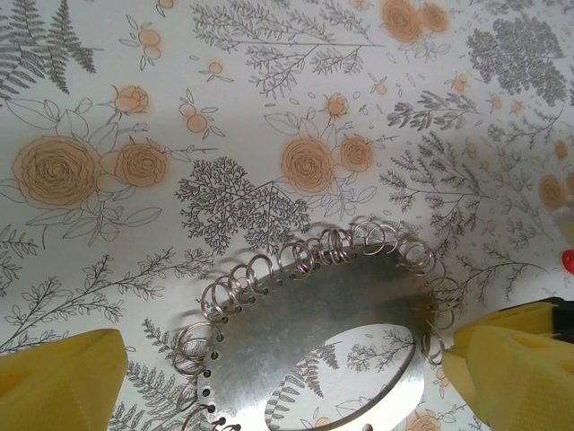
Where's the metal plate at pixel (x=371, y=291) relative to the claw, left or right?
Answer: right
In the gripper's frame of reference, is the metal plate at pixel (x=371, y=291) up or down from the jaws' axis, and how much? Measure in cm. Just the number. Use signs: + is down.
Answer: 7.5
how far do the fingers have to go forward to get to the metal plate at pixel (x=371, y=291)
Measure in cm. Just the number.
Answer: 11.8
